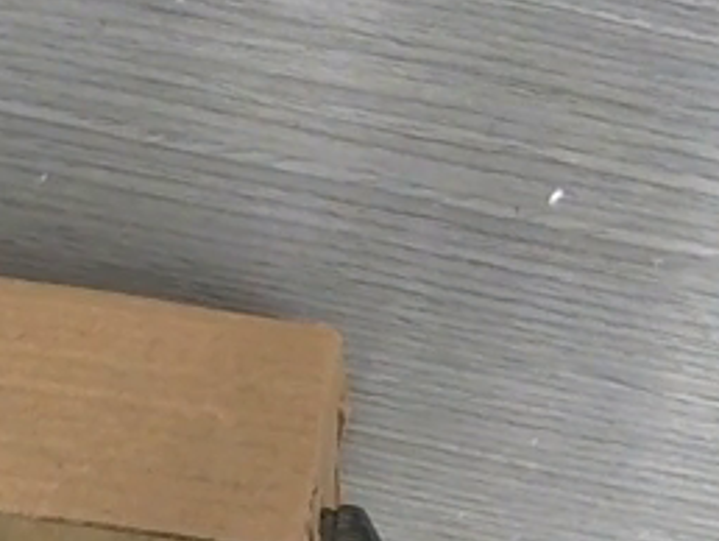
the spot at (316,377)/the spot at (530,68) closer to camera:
the spot at (316,377)
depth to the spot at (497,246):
24.2 cm
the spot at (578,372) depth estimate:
24.1 cm
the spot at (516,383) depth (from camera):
24.1 cm
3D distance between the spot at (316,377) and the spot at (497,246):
11.1 cm
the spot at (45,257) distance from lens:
24.3 cm
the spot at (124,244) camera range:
24.3 cm
